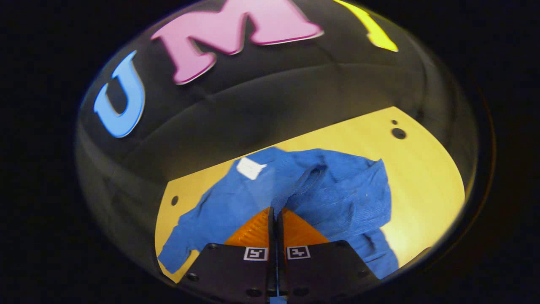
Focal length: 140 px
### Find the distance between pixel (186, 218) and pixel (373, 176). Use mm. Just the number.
519

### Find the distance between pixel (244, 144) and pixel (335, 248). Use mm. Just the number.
411

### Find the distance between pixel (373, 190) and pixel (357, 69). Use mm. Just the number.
359

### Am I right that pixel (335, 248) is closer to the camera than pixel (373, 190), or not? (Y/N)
Y

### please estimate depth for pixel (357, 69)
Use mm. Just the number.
242

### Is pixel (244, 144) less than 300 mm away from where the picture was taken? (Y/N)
N

